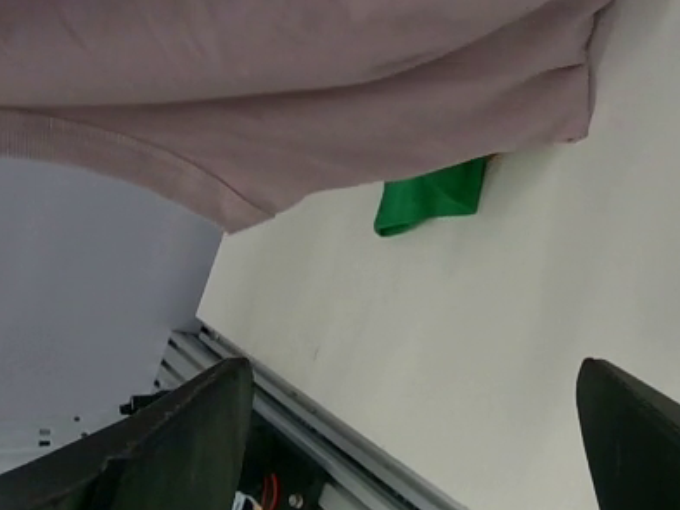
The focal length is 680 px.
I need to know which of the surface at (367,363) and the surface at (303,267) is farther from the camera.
surface at (303,267)
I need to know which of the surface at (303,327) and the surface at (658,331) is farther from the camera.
surface at (303,327)
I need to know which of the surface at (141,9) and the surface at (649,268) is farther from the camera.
surface at (649,268)
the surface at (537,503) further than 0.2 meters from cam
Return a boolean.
true
